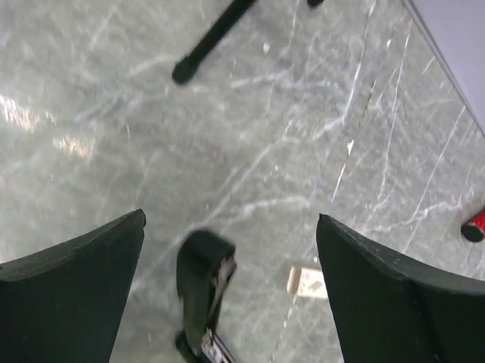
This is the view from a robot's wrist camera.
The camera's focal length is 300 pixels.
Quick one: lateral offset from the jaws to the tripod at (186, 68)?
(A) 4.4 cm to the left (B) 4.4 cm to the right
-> (A)
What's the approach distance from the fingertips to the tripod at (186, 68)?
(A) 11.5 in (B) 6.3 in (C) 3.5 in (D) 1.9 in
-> (B)
